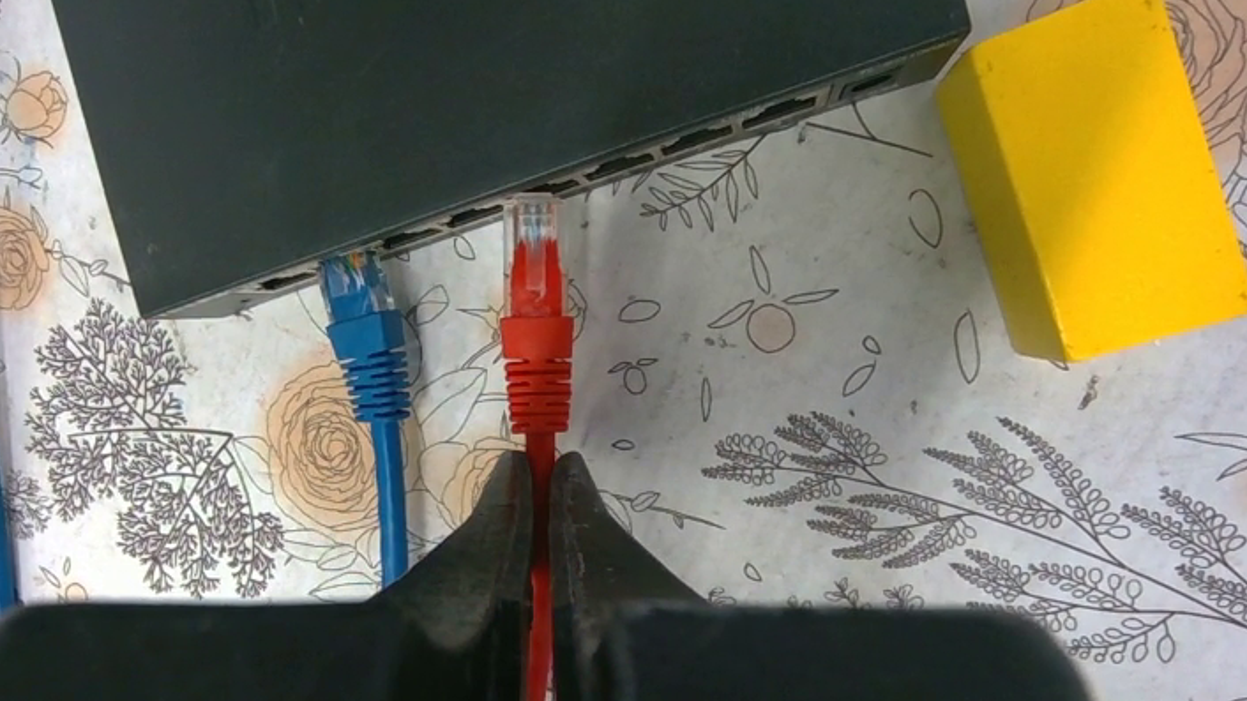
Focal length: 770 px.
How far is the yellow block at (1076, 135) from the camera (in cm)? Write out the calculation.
Physical size ≈ 4.9 cm
Edge pixels: (1040, 20), (1141, 342)
Size in pixels = √((1141 − 1040)² + (342 − 20)²) = 337 px
Depth = focal length × physical size ÷ size in pixels = 770 × 4.9 ÷ 337 = 11.2 cm
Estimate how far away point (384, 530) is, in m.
0.16
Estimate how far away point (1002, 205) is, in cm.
11.9
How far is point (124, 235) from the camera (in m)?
0.15
